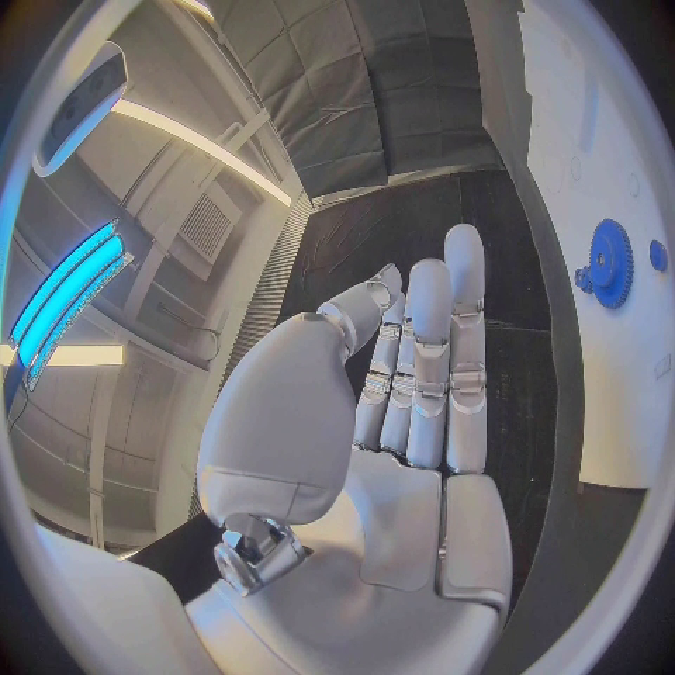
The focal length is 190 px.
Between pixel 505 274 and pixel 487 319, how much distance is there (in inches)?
8.42

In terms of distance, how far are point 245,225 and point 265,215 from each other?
0.895 feet

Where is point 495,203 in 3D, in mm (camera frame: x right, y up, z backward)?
(848, 596, -749)

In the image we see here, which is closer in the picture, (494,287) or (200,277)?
(494,287)

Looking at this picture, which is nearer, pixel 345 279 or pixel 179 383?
pixel 345 279

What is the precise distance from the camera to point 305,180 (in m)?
1.176

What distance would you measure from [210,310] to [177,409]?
0.875 meters

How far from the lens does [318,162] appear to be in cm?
106.3

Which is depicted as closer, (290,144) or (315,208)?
(290,144)

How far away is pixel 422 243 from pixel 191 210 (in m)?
1.925

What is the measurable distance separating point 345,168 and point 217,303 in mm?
1649

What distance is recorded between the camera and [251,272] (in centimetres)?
183.4

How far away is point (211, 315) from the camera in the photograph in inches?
68.79

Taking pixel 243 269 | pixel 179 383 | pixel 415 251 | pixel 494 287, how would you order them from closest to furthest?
pixel 494 287, pixel 415 251, pixel 179 383, pixel 243 269

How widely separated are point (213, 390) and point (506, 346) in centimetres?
210.2

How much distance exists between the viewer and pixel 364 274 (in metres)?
0.979

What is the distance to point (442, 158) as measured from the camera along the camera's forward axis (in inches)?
36.65

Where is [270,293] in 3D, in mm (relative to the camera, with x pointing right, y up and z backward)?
(-536, 277, -1381)

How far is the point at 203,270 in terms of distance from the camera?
1596 mm

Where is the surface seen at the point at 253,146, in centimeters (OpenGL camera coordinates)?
(-97.1, 170.6, -159.5)

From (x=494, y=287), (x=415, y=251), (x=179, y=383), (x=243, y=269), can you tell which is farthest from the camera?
(x=243, y=269)

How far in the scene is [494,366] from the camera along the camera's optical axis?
62.4 cm

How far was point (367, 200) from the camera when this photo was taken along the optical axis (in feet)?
3.746
